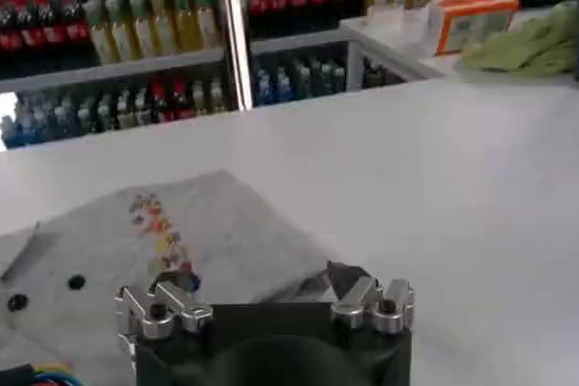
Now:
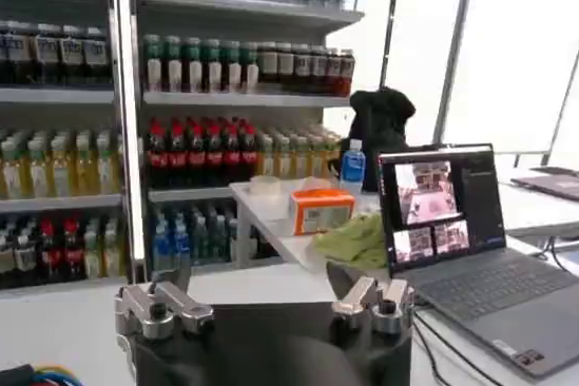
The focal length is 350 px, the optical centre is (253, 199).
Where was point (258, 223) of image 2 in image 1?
[382, 53]
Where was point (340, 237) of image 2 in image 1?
[505, 42]
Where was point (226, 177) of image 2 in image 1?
[332, 19]
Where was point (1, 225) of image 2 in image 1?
[119, 91]
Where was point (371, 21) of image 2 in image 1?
out of view
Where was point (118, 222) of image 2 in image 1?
[222, 79]
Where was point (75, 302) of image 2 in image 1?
[229, 119]
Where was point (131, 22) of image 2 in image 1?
out of view
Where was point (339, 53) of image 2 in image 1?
out of view
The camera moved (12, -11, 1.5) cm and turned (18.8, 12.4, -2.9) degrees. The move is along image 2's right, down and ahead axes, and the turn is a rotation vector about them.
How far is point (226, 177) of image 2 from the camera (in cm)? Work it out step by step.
Same point in image 1: (332, 19)
Lens distortion: small
Without the rotation = (332, 19) rotated by (-18.8, -12.4, 2.9) degrees = (256, 152)
Shift in x = 256 - 226 = 30 px
Pixels from centre = 256 - 253 = 3 px
Depth = (focal length * move right - pixels from centre * move ahead) / shift = (350 * 12 - 3 * 1.5) / 30 = (4200 - 4.5) / 30 = 4195.5 / 30 = 139.8 cm
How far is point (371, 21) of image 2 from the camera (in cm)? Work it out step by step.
Same point in image 1: out of view, so can't triangulate
Depth ≈ 189.6 cm
